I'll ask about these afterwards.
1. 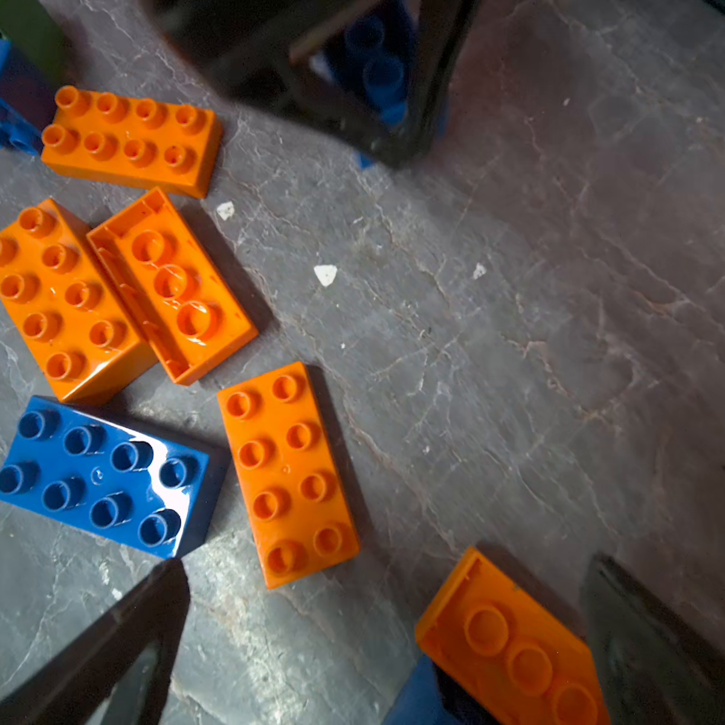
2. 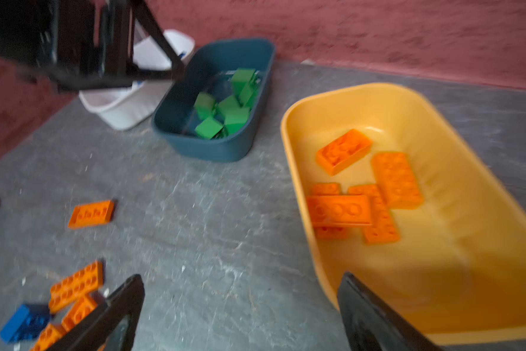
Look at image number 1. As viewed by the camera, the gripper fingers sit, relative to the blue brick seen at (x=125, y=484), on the right.
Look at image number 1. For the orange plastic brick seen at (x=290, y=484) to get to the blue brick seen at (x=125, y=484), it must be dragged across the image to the left.
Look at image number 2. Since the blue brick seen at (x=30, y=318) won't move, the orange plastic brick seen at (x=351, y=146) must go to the left in the image to meet it.
